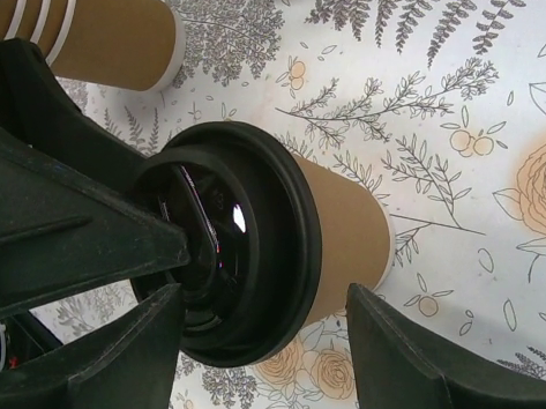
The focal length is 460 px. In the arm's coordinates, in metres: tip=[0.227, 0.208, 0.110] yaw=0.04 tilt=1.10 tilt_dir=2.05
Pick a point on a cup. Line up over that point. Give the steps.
Cup: pixel (122, 38)
Going straight down, the gripper lands at: (264, 295)
Offset right in the image ≈ -0.153 m
Offset up in the image ≈ 0.155 m
Image right, in the arm's axes = (cos(yaw), sin(yaw)) = (cos(0.04), sin(0.04)) = (0.999, 0.040)
Image up, in the arm's axes = (-sin(yaw), cos(yaw)) = (-0.040, 0.999)
Move = offset right * image right + offset up * image up = -0.153 * (0.999, 0.040) + 0.155 * (-0.040, 0.999) = (-0.159, 0.149) m
Target = tip + move = (0.227, 0.208) + (-0.159, 0.149) = (0.068, 0.357) m
Length of the move = sqrt((-0.159)^2 + 0.149^2) = 0.218 m
Lined up before the move (within 0.02 m)? 0.218 >= 0.02, so no
